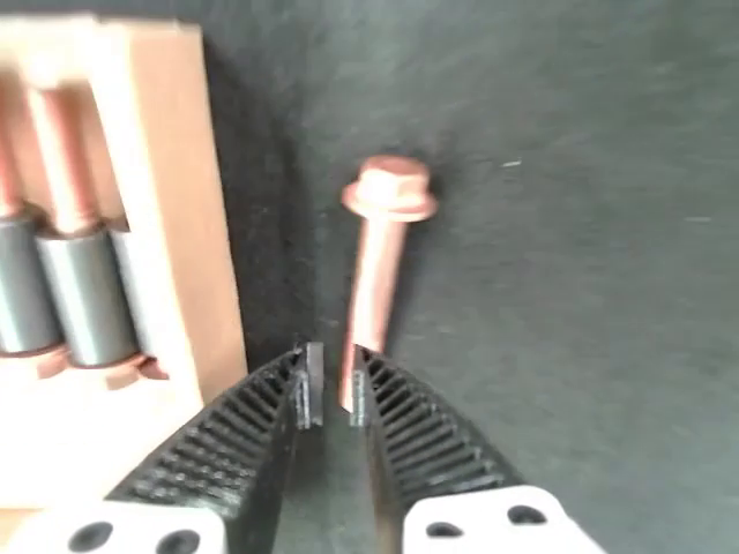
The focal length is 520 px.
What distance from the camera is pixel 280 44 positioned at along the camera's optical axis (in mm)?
108

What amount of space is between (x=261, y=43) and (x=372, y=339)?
0.073m

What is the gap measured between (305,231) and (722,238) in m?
0.098

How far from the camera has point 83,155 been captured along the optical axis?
0.117 metres

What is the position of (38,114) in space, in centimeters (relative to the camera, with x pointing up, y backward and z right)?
(3.2, -10.9, -6.6)

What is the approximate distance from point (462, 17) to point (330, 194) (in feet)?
0.150

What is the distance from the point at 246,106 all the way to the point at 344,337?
6.4cm

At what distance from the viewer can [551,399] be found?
0.490 feet

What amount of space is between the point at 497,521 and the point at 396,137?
0.254 feet

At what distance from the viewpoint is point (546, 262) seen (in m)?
0.128

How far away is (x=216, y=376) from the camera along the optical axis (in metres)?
0.127

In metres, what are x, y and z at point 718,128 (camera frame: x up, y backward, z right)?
(0.030, -0.111, 0.077)

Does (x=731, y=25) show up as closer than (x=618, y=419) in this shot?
Yes

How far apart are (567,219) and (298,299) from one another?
0.225ft

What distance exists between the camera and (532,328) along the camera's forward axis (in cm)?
13.8

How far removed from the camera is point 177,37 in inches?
3.95

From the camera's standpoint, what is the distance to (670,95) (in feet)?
0.357

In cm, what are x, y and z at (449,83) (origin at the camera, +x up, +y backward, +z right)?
(3.9, -10.9, 1.9)

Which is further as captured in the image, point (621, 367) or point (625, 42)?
point (621, 367)

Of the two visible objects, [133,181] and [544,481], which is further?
[544,481]

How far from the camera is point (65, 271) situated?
0.118 metres
